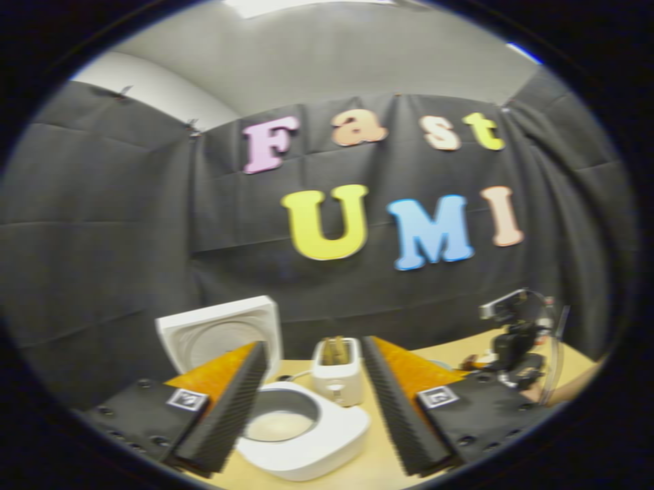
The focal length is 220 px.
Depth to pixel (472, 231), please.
I'd estimate 812 millimetres.
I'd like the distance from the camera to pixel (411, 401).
About 66 millimetres from the camera.
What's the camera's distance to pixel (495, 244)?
The depth is 792 millimetres.
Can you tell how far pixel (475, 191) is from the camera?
Pixel (475, 191) sits about 818 millimetres away.
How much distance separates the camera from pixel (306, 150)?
Maybe 947 millimetres.
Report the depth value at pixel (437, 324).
Maybe 816 millimetres.
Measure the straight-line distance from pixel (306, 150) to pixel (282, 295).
They're about 775 millimetres apart.
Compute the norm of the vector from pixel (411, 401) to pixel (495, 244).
Roughly 1051 millimetres in a straight line.
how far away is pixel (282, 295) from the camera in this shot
897 millimetres or so.
